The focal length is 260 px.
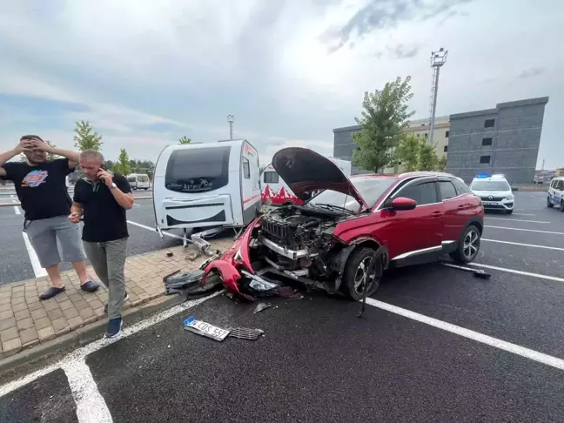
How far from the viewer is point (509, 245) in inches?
256

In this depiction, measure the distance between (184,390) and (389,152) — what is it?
682 inches

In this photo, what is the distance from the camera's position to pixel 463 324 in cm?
297

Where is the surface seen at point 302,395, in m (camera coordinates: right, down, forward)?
(0.16, 1.40, 1.99)

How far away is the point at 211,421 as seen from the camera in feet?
5.85

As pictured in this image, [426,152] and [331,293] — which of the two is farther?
[426,152]

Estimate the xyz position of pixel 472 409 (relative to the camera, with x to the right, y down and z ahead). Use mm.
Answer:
(1360, 1416, 1860)

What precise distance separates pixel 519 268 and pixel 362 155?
12.8 m

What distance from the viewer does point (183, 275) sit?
152 inches

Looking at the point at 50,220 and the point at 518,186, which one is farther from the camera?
the point at 518,186

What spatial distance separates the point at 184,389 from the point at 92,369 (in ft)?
3.01

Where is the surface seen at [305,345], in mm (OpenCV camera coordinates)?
(229, 1329, 2588)

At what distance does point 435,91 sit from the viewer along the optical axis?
22031 mm

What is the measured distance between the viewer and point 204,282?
3.70 meters

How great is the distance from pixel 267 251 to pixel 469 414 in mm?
2869

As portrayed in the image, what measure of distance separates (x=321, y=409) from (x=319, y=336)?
2.86ft

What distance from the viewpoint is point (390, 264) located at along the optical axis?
394cm

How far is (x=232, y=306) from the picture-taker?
334 centimetres

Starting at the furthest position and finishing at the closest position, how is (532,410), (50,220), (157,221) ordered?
(157,221) → (50,220) → (532,410)

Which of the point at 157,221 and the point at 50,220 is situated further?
the point at 157,221

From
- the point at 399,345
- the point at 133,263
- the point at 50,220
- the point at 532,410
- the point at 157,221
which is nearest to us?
the point at 532,410

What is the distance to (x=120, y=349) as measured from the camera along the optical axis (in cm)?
254

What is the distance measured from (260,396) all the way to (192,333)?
115 centimetres
